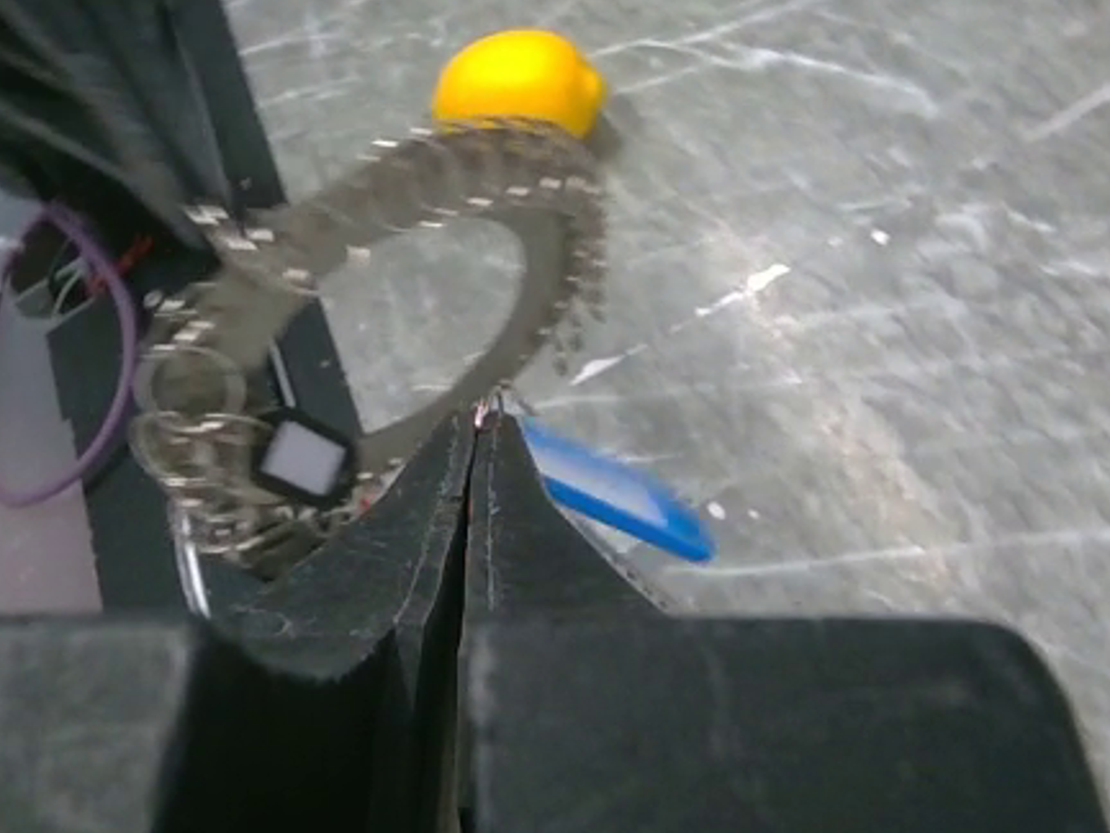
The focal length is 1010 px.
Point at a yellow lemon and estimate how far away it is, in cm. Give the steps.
Pixel: (530, 75)
Edge pixels: (442, 70), (605, 89)
Apparent span = sqrt((605 - 442)**2 + (89 - 70)**2) = 164 px
Physical span ~ 8.2 cm
Distance = focal length * physical span / apparent span = 1010 * 8.2 / 164 = 50.5 cm
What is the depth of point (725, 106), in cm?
50.7
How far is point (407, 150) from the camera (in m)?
0.23
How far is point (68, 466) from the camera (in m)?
0.55
